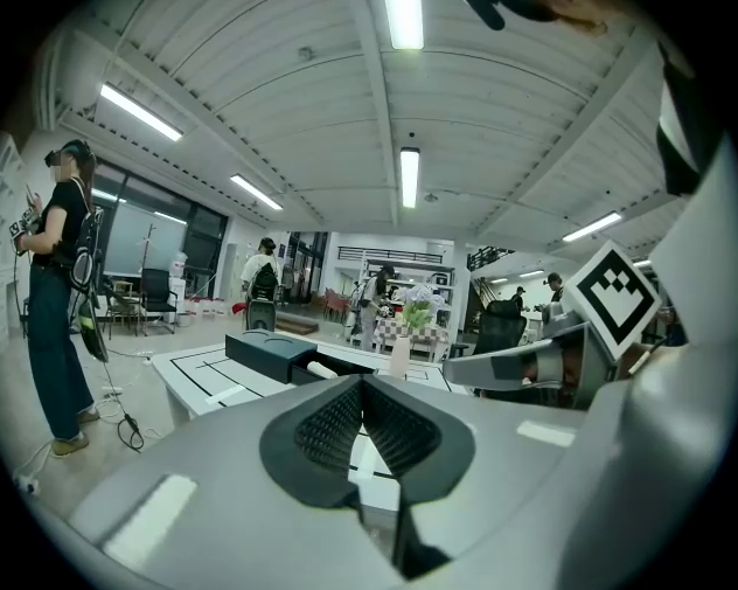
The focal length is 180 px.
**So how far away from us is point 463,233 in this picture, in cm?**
370.2 centimeters.

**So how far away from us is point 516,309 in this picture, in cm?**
151.0 centimeters.

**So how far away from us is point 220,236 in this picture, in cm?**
339.8 centimeters.

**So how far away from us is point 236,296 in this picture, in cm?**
353.8 centimeters.

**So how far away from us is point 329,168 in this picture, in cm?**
233.9 centimeters.

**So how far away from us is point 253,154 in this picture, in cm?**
187.8 centimeters.

